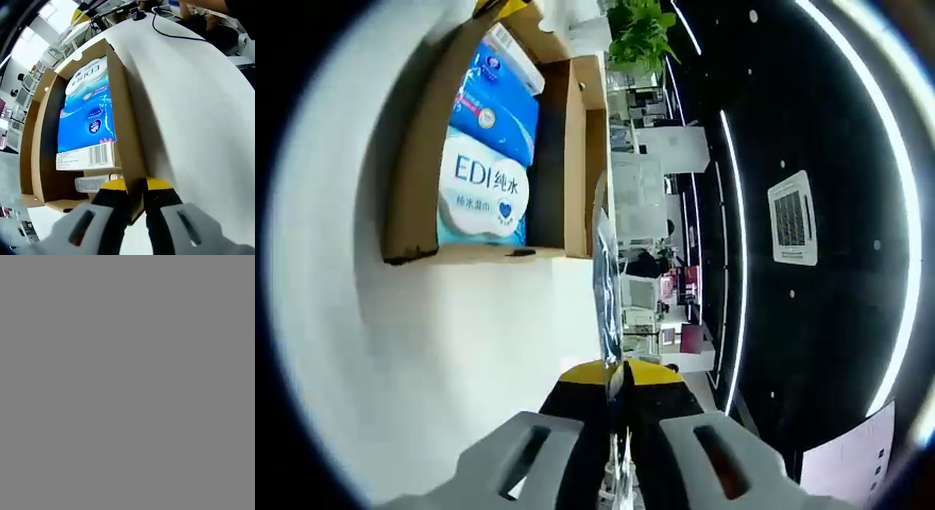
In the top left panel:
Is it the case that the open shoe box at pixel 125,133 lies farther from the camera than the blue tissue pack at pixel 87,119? nope
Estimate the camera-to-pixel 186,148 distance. 144mm
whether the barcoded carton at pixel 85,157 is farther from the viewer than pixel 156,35 nope
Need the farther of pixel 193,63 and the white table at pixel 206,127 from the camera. pixel 193,63
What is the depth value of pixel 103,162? 116mm
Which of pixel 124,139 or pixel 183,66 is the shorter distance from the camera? pixel 124,139
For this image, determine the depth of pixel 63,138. 170mm
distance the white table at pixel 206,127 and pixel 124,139 124mm
